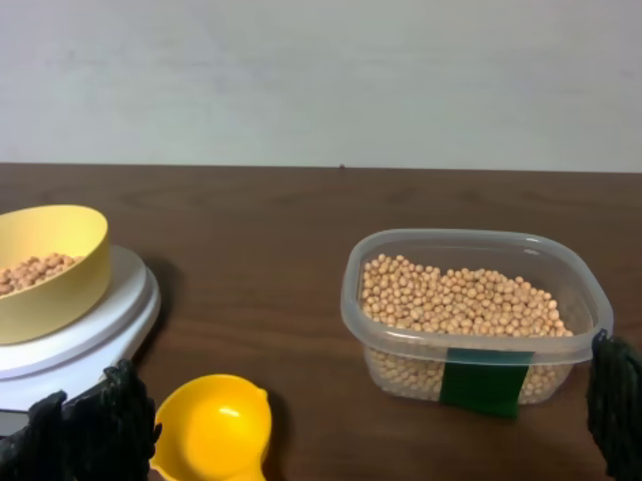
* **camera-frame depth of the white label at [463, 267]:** not in the image
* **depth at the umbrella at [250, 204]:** no umbrella in this image
